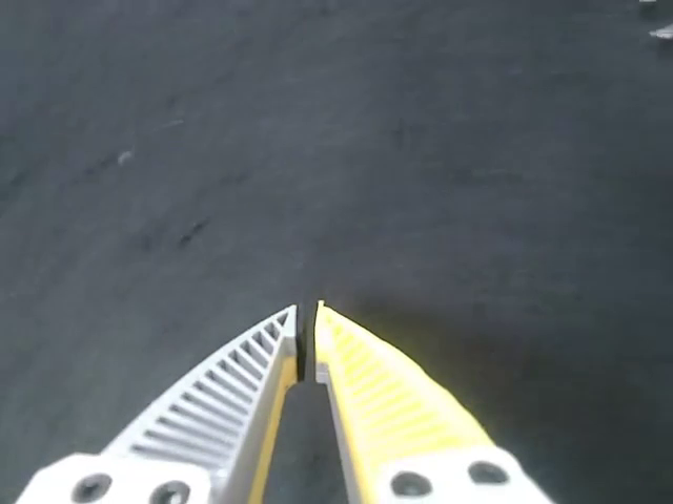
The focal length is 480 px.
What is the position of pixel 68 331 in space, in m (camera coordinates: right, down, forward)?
(-0.081, 0.027, 0.151)

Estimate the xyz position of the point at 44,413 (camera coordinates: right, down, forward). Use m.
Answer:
(-0.087, 0.052, 0.149)

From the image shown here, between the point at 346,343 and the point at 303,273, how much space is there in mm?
40

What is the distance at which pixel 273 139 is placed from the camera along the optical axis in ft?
0.496

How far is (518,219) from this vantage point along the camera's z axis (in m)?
0.137

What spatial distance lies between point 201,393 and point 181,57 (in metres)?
0.116

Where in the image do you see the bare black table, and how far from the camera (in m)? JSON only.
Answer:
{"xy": [421, 158], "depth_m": 0.144}

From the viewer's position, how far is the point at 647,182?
13.4 centimetres

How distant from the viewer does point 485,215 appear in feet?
0.455

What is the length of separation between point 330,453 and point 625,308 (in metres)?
0.090

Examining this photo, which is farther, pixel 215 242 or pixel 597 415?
pixel 215 242

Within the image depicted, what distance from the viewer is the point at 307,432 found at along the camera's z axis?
137 mm

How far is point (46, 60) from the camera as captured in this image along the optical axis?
16.8 cm

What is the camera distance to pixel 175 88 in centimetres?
15.9

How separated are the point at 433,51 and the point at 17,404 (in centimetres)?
17.0

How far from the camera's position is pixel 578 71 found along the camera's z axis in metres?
0.141

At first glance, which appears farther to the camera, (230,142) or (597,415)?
(230,142)
